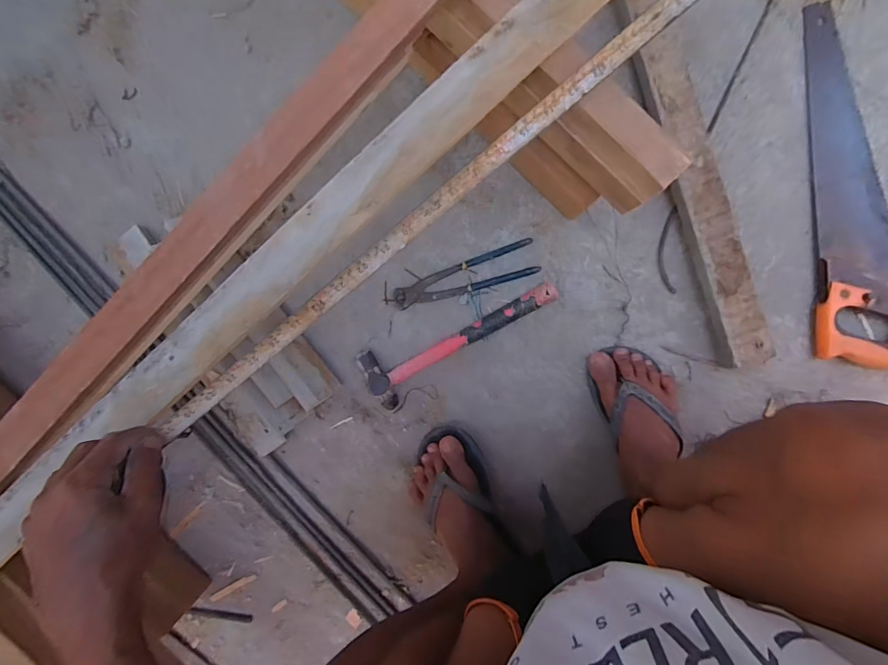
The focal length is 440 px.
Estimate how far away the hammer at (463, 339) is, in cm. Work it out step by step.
Edge pixels: (361, 371), (558, 297)
Physical size across the view ~ 31.3 cm
Size in pixels = sqrt((558 - 361)**2 + (371 - 297)**2) = 210 px
Depth = focal length * physical size / size in pixels = 440 * 31.3 / 210 = 65.6 cm
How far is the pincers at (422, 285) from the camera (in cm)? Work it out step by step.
Edge pixels: (384, 299), (531, 242)
Physical size across the view ~ 23.9 cm
Size in pixels = sqrt((531 - 384)**2 + (299 - 242)**2) = 158 px
Depth = focal length * physical size / size in pixels = 440 * 23.9 / 158 = 66.6 cm
